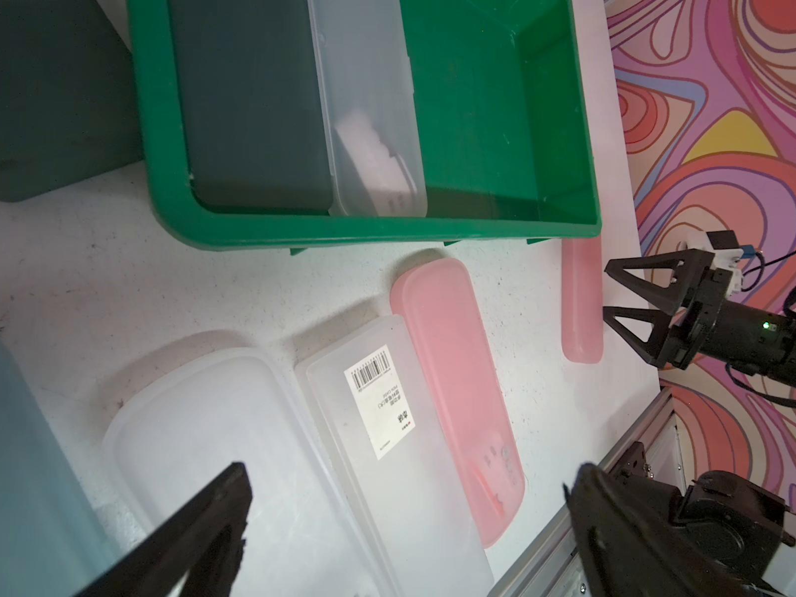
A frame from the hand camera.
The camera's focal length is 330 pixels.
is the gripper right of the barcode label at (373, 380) Yes
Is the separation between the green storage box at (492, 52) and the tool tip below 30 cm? No
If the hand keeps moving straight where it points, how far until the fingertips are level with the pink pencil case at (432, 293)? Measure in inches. 6.3 in
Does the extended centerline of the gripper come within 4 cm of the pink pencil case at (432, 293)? Yes
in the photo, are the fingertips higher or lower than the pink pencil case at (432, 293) Lower
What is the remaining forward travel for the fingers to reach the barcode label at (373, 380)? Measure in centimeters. 9.3 cm
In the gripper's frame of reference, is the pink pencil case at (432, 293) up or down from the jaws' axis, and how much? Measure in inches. 1.0 in down
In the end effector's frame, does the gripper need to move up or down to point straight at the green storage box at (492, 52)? Up
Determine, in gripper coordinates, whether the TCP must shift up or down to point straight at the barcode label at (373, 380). Down
